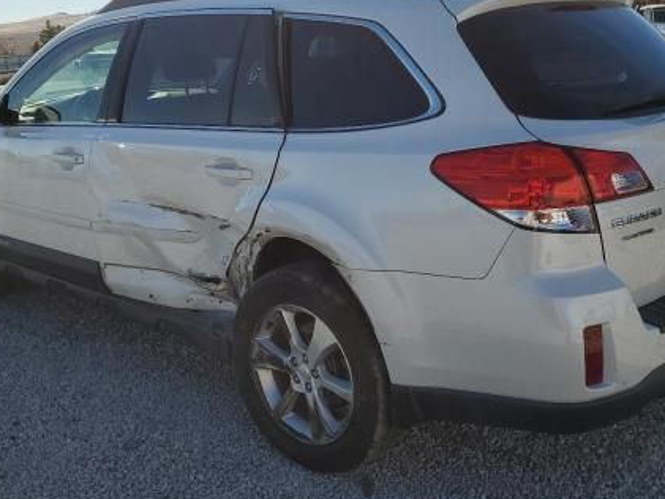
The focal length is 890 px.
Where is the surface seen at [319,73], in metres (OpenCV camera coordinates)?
(-0.05, -0.66, 3.30)

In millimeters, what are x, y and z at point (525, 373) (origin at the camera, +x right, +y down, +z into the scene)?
(592, 380, 2747)

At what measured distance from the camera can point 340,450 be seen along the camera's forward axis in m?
3.22

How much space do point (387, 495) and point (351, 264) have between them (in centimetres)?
87

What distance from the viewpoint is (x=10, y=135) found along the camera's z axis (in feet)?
15.6

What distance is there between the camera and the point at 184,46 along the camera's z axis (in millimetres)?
3899

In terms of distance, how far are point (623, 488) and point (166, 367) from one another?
2.26 m

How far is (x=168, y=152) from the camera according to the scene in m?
3.71

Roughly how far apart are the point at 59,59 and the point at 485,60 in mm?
2625

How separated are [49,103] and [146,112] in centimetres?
92

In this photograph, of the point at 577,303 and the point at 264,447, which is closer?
the point at 577,303

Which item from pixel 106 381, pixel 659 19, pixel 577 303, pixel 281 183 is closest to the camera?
pixel 577 303

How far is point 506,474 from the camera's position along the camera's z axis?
3.31 meters

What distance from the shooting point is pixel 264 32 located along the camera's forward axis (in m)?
3.53

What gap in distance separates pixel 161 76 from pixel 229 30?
0.46m

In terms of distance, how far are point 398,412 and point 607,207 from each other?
985mm

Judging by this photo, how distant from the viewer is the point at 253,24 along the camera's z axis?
3.58 metres

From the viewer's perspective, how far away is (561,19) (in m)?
3.16

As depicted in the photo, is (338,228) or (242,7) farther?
(242,7)

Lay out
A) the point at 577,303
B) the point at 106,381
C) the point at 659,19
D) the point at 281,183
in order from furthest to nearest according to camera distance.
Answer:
the point at 659,19 > the point at 106,381 > the point at 281,183 > the point at 577,303

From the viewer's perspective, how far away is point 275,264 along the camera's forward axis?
11.3 feet

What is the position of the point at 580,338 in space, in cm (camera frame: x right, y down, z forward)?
(74, 26, 265)

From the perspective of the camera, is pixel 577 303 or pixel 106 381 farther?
pixel 106 381
